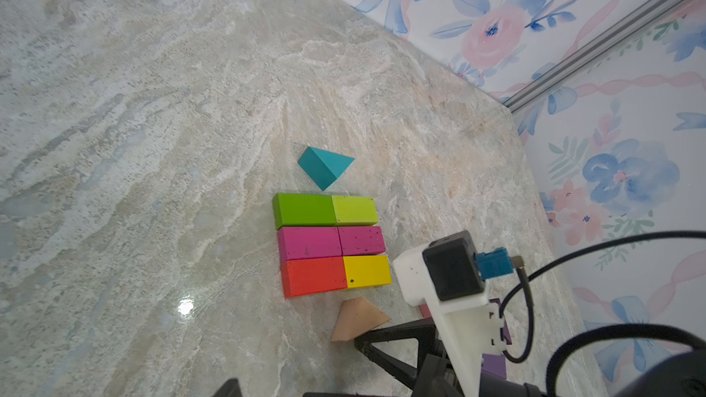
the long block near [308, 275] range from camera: 25cm.
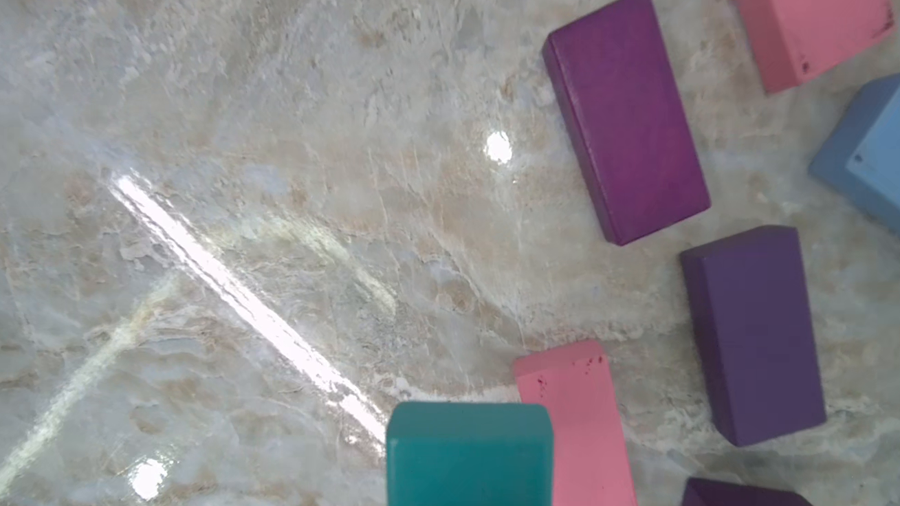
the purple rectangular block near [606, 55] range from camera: 13cm.
